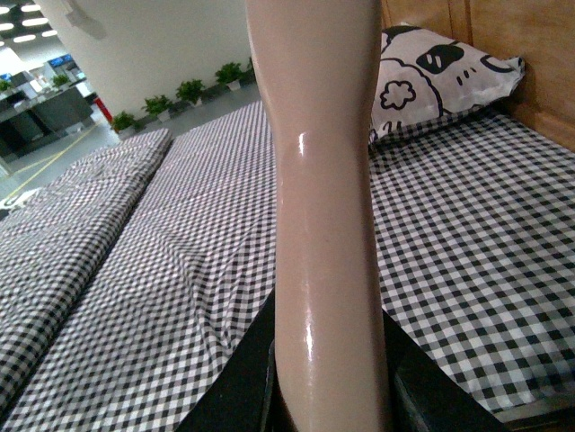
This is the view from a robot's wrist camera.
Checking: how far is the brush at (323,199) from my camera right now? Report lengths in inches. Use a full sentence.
In this image, the depth of the brush at (323,199) is roughly 3.2 in.
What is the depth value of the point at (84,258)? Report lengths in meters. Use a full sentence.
The z-distance from the camera to the point at (84,258) is 0.877 m.
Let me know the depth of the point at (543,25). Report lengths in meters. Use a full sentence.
From where the picture was taken, the point at (543,25) is about 0.574 m away.
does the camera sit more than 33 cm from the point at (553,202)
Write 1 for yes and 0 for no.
1
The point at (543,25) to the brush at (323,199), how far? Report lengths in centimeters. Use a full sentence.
The vector from the point at (543,25) to the brush at (323,199) has a length of 70.9 cm.
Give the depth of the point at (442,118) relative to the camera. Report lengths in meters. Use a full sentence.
The depth of the point at (442,118) is 0.733 m.
